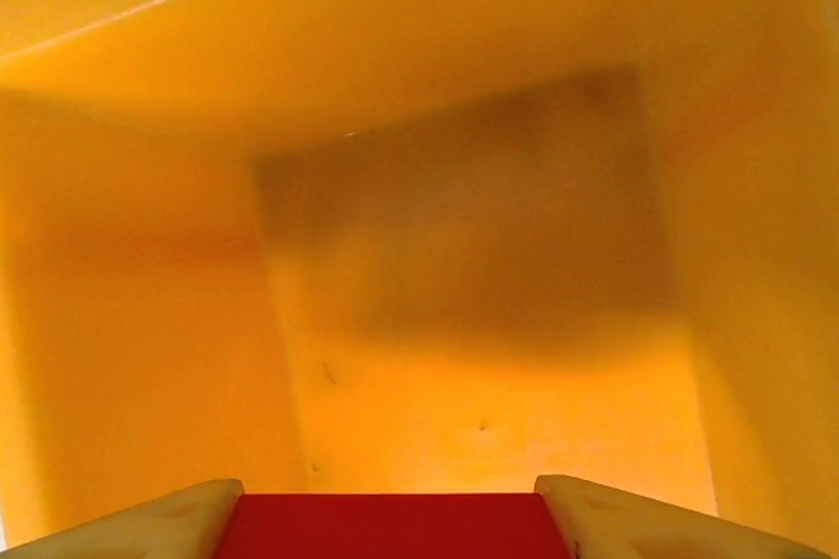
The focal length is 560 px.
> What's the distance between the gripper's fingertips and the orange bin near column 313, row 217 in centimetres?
8.2 centimeters.
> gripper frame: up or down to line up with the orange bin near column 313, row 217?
Up.
